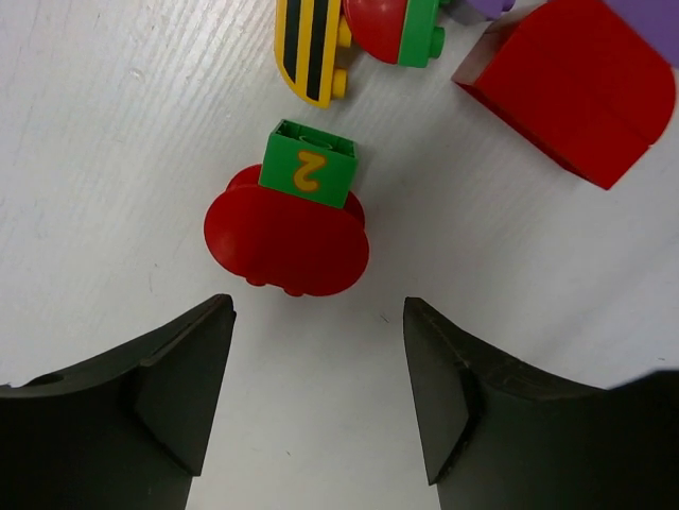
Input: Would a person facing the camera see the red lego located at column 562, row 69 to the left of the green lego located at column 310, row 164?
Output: yes
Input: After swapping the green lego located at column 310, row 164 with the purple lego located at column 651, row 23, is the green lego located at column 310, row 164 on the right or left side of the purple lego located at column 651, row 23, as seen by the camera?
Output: right
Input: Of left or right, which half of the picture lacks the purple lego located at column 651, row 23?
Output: left
